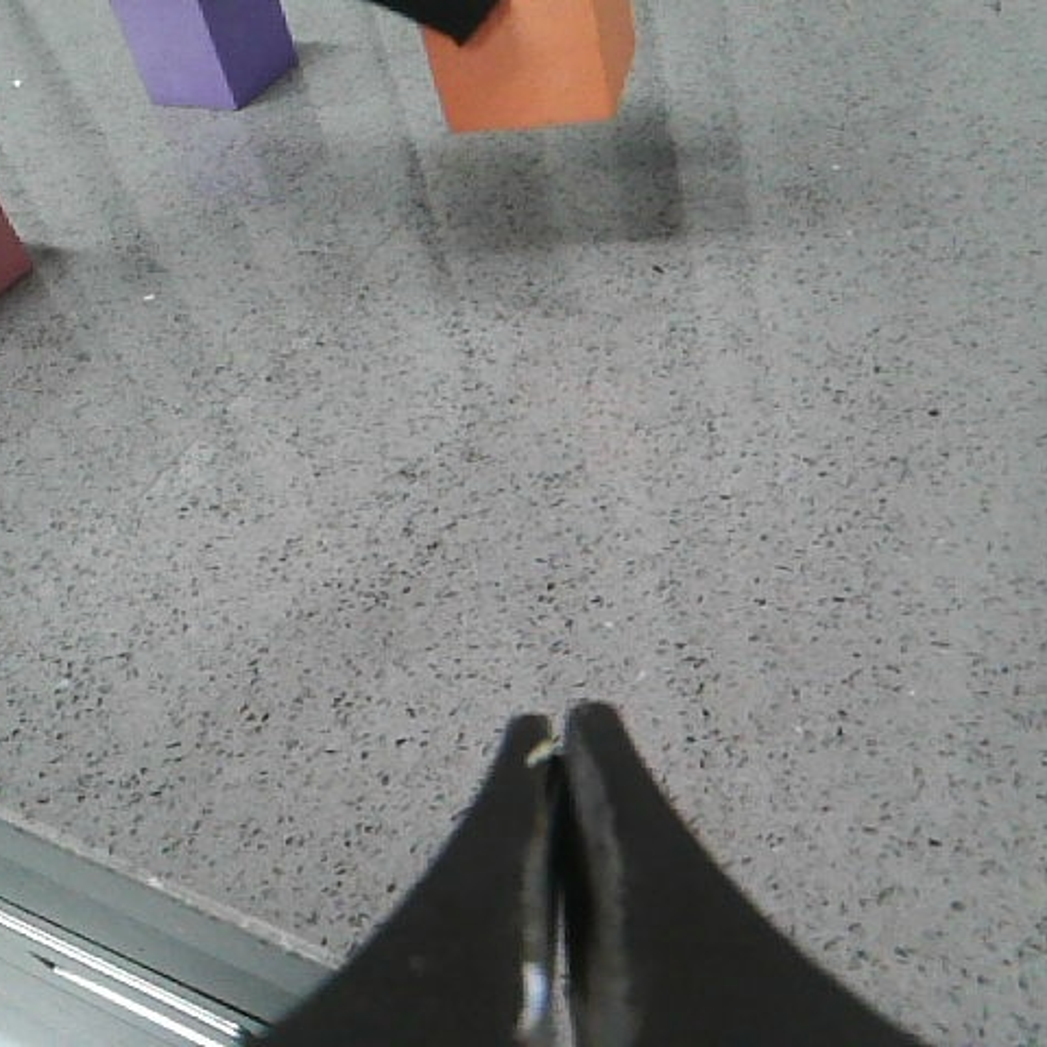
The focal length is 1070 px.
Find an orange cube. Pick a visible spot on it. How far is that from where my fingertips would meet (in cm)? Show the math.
Where the fingertips would meet: at (585, 793), depth ≈ 11.7 cm
Orange cube: at (548, 64), depth ≈ 37.0 cm
Ahead = object depth - fingertip depth = 37.0 - 11.7 = 25.3 cm
Right of the fingertips ≈ -0.6 cm
Down from the fingertips ≈ -18.1 cm
Distance = sqrt(ahead^2 + right^2 + down^2) = sqrt(25.3^2 + (-0.6)^2 + (-18.1)^2) = 31.1 cm
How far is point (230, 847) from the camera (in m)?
0.265
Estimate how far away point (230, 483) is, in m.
0.361
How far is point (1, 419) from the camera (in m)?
0.404
